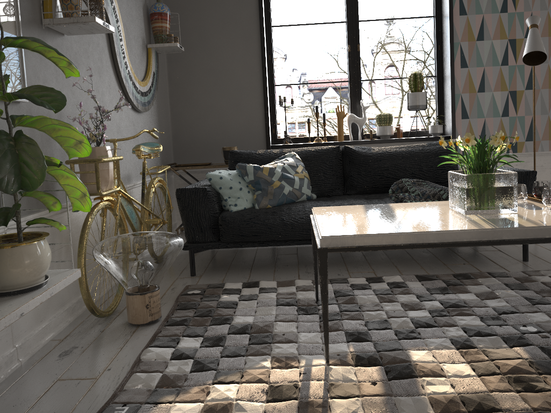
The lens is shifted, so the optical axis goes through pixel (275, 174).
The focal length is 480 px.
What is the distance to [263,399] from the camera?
5.18 feet

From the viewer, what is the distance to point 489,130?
4602mm

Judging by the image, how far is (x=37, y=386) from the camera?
1779 mm

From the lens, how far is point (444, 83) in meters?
4.72

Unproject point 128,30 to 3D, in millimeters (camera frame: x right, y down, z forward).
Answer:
(-1111, -1085, 3595)

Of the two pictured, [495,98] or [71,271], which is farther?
[495,98]

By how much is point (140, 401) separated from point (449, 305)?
1.48 meters

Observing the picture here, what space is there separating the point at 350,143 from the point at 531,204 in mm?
2544

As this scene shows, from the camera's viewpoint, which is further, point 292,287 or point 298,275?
point 298,275

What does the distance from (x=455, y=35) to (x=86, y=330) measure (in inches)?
159

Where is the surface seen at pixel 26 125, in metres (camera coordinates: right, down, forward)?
(-0.91, -0.18, 1.74)

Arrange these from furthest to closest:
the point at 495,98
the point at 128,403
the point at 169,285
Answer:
the point at 495,98 > the point at 169,285 > the point at 128,403

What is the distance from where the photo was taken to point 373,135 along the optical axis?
190 inches

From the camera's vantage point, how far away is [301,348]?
6.36ft

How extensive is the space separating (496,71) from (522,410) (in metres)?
3.80

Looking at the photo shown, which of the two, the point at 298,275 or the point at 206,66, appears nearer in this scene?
the point at 298,275

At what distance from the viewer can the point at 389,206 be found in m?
2.36

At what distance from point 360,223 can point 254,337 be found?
0.68 m

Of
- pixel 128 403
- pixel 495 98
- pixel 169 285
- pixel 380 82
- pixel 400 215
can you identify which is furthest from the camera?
pixel 380 82

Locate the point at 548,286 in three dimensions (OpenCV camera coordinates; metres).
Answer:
(1.44, 0.60, 2.52)

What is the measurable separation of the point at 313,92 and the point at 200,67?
31125 millimetres

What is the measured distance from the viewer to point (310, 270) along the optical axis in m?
3.09

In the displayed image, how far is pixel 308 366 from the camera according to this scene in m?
1.78
